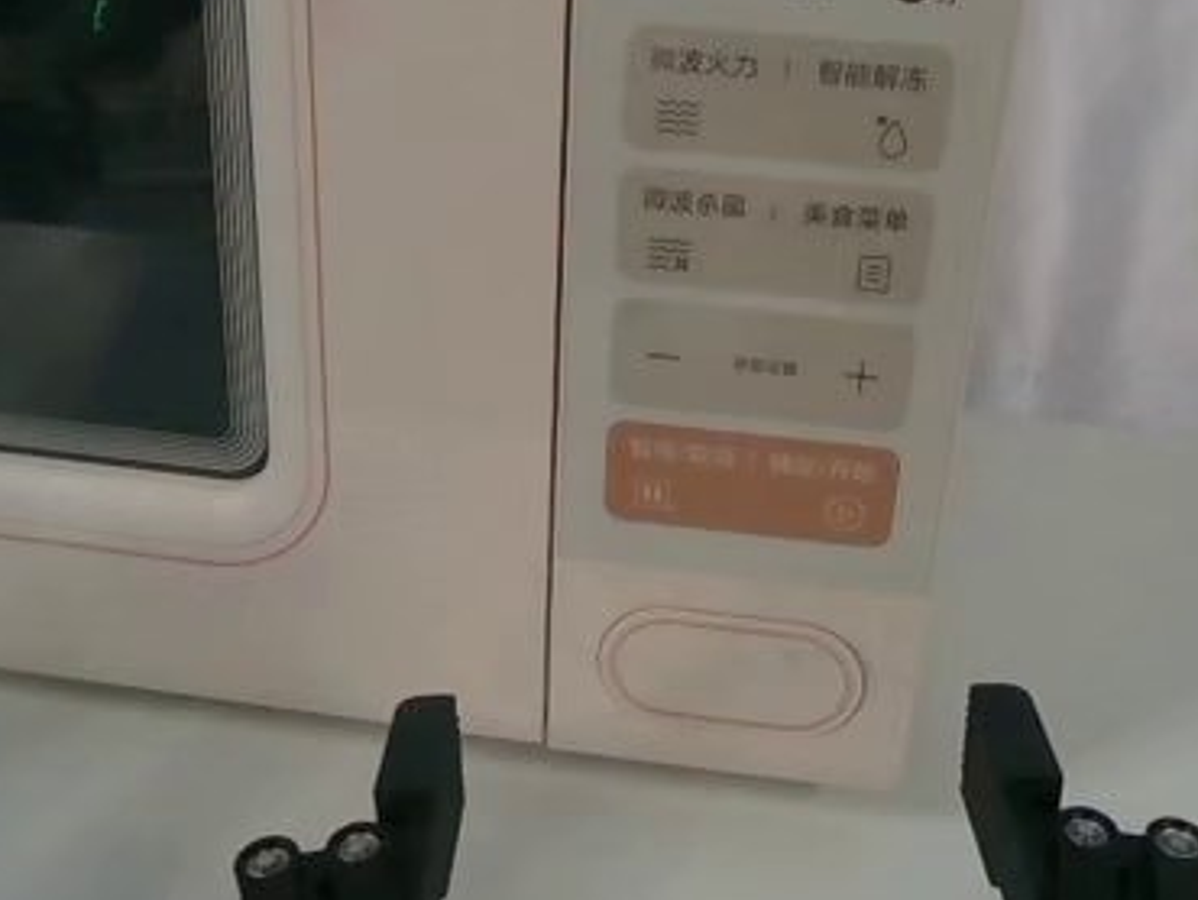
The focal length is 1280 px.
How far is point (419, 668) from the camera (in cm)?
28.7
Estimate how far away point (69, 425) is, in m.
0.281
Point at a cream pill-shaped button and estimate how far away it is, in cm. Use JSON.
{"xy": [707, 668], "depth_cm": 27.6}
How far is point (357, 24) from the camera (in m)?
0.235
